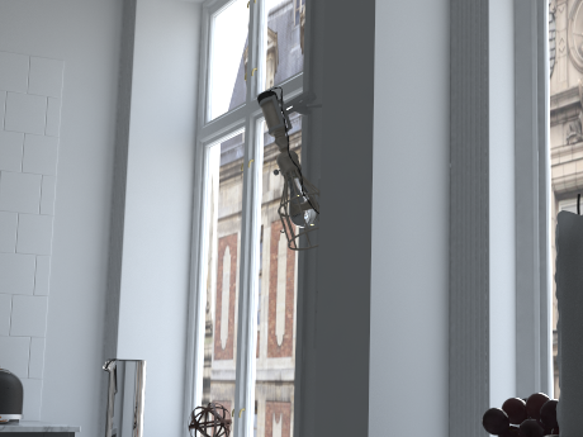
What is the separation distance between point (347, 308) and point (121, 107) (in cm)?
277

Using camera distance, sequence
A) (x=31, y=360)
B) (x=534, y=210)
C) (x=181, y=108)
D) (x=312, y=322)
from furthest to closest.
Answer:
(x=181, y=108)
(x=31, y=360)
(x=312, y=322)
(x=534, y=210)

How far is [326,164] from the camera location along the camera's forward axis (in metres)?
2.43

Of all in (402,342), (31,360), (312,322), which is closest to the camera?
(402,342)

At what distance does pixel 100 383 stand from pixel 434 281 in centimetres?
251

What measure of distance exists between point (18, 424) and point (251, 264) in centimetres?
101

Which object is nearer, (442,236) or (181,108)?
(442,236)

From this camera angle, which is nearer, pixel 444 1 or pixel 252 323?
pixel 444 1

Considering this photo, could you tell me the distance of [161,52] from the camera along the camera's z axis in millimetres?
4938

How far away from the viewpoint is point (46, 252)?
4708mm

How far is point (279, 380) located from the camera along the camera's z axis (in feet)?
13.2

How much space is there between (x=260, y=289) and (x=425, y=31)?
6.08 ft

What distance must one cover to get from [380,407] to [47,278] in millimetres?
2653

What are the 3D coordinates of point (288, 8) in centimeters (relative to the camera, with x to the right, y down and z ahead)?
(-1, -80, 427)

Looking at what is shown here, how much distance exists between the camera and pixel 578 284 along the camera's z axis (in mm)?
649

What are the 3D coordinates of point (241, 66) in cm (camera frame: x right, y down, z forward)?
(-20, -63, 465)

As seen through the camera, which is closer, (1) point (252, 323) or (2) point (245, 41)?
(1) point (252, 323)

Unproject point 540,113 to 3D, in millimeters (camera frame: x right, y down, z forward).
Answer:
(642, -271, 2855)

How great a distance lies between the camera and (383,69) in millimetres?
2427

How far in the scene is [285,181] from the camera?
105 inches

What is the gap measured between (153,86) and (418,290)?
2665 millimetres

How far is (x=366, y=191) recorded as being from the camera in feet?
7.75

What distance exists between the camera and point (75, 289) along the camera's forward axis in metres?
4.74
